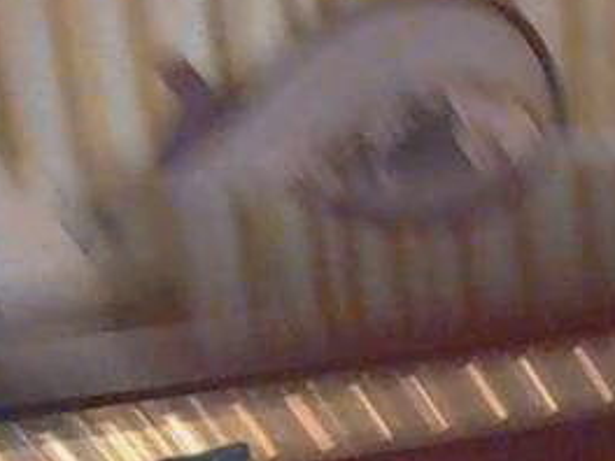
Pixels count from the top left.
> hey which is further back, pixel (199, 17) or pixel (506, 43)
Pixel (199, 17)
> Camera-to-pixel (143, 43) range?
2.4 m
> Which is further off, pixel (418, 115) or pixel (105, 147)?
Pixel (105, 147)
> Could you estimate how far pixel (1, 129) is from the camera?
2.4 m
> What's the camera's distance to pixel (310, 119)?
1.8 m
